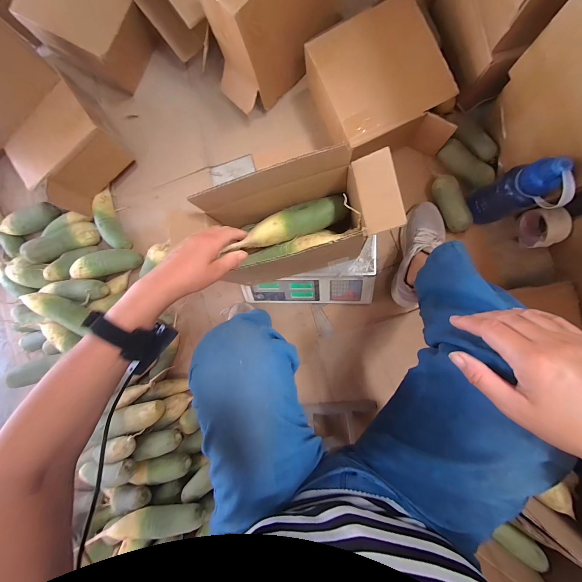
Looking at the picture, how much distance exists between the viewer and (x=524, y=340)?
0.709ft

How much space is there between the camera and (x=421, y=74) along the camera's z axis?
0.534 metres

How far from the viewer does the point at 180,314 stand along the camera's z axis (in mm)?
729

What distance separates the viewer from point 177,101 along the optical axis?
28.85 inches

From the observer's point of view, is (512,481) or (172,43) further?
(172,43)

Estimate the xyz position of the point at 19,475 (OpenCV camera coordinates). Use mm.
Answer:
(-224, 152, 214)

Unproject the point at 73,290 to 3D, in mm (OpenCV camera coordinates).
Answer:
(-562, -2, 669)

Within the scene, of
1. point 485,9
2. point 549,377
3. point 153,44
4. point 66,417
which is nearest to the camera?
point 549,377

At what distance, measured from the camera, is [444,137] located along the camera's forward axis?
1.864 feet

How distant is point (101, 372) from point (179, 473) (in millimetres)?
564

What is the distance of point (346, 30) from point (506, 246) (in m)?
0.616

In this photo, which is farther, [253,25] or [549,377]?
[253,25]

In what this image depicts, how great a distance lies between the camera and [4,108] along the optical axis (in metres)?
0.619

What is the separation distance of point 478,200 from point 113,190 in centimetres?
97.0

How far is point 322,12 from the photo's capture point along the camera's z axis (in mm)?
586

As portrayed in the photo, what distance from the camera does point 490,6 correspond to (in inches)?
18.99

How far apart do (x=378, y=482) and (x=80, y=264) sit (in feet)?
2.687

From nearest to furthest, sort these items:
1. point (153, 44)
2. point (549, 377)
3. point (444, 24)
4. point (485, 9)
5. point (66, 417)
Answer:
point (549, 377) → point (66, 417) → point (485, 9) → point (444, 24) → point (153, 44)

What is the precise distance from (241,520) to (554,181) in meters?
0.705

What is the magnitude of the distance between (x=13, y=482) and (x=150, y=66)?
0.983 metres

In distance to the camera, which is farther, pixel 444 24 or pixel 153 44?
pixel 153 44

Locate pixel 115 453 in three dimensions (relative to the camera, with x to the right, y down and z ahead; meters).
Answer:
(-0.428, 0.396, 0.631)

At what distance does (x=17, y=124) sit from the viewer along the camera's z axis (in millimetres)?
648
